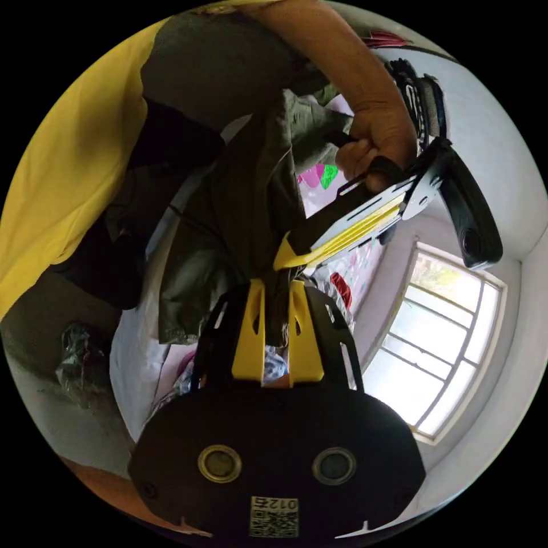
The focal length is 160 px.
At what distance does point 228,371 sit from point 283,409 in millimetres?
28

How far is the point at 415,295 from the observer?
185.4 centimetres

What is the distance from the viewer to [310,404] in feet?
0.141

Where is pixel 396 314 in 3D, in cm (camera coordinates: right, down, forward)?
(176.6, 51.7, 189.7)

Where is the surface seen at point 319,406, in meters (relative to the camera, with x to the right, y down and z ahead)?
(0.015, 0.042, 0.042)

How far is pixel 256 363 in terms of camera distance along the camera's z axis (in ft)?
0.207

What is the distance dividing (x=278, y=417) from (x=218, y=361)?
0.035m

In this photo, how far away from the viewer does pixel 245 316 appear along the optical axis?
84mm

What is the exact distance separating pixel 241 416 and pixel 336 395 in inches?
1.30

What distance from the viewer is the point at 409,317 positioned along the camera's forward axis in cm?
183.7

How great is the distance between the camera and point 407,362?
1.648 meters

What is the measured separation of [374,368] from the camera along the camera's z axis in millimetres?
1901

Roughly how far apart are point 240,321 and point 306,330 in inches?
1.36

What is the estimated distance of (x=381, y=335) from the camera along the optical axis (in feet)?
6.146

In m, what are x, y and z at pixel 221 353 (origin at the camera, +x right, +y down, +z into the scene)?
(-0.024, 0.034, 0.066)

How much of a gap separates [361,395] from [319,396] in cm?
1.6

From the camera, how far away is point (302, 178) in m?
0.440

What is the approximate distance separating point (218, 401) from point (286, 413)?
0.023m
